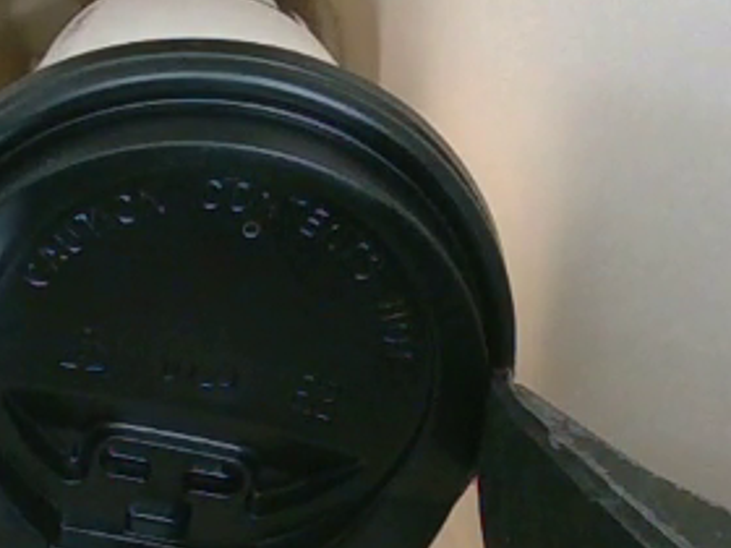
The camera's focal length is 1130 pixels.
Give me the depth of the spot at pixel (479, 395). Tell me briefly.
147 mm, roughly.
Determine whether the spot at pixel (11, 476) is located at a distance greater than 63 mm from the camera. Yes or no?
yes
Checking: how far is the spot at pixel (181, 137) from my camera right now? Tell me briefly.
Its depth is about 129 mm.
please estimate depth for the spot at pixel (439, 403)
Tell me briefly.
Depth: 147 mm.
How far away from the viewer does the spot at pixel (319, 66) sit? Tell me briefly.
It's about 137 mm away.
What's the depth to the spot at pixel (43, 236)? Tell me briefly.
The depth is 131 mm.
